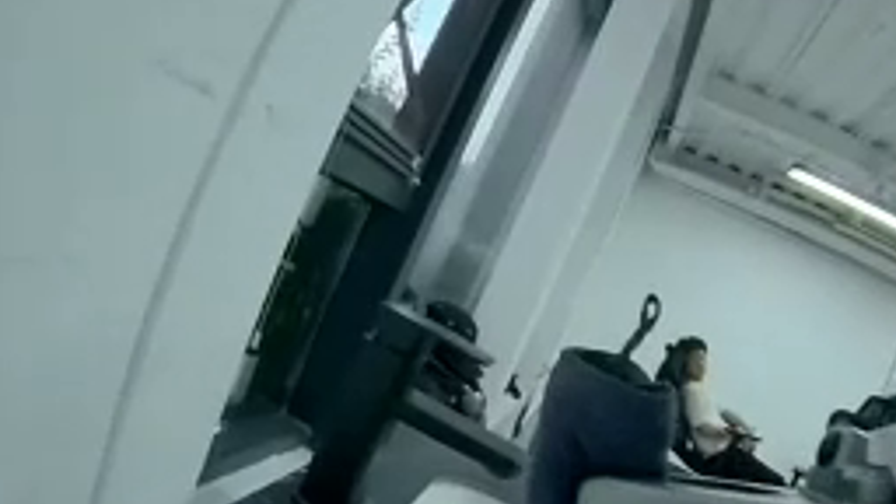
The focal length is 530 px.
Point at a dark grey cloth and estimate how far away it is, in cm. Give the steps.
Location: (607, 425)
Endpoints: (536, 436), (668, 455)
Span in pixels = √((668 − 536)² + (455 − 436)²) = 133 px
Real span ≈ 5.6 cm
Depth = focal length × real span / span in pixels = 530 × 5.6 / 133 = 22.3 cm
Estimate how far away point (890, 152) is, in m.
3.312
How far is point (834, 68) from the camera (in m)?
2.786
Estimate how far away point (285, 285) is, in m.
1.172
